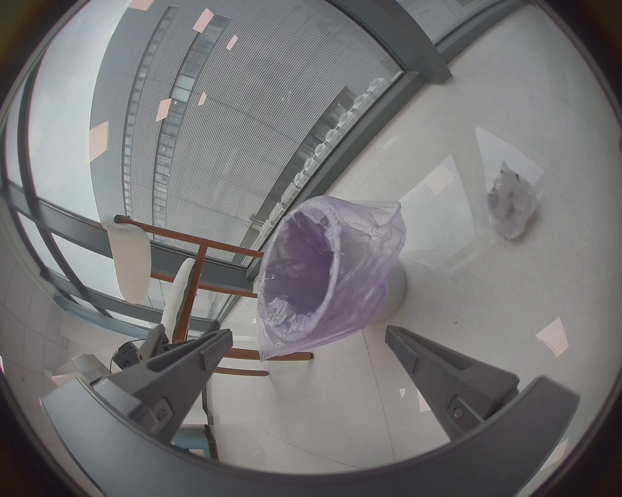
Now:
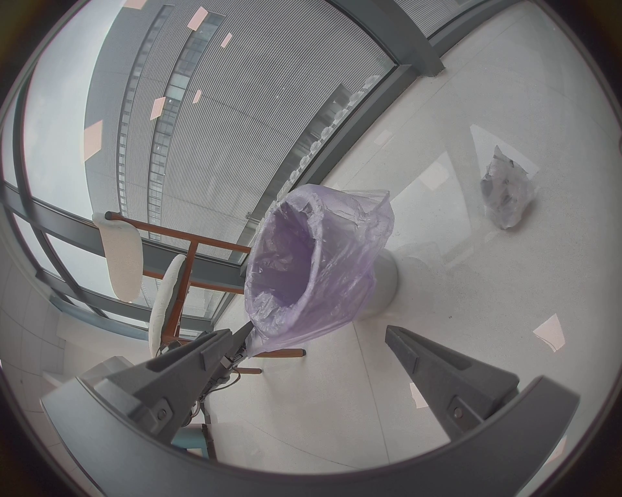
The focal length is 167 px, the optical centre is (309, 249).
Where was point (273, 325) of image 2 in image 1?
[290, 331]
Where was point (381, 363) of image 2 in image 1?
[388, 365]
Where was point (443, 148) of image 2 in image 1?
[450, 155]
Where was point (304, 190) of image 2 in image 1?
[320, 202]
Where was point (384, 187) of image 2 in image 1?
[394, 196]
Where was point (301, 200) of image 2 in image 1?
[317, 211]
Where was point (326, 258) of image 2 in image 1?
[343, 270]
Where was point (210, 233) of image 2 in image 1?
[215, 233]
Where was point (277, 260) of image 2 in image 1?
[290, 267]
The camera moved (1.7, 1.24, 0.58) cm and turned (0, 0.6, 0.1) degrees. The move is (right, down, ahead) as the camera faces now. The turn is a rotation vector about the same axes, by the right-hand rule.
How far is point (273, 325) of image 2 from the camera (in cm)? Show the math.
Same point in image 1: (290, 331)
Lens distortion: small
Without the rotation = (290, 331) rotated by (0, -0.6, -0.1) degrees = (288, 331)
Parallax in x = 288 - 273 = 15 px
Pixels from centre = 288 - 309 = -21 px
Depth = (focal length * move right - pixels from centre * move ahead) / parallax = (167 * 1.7 - (-21) * 0.58) / 15 = (283.9 - (-12.18)) / 15 = 296.08 / 15 = 19.7 cm
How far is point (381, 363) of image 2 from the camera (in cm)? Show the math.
Same point in image 1: (388, 365)
Lens distortion: too large to triangulate
Estimated depth: about 29.1 cm
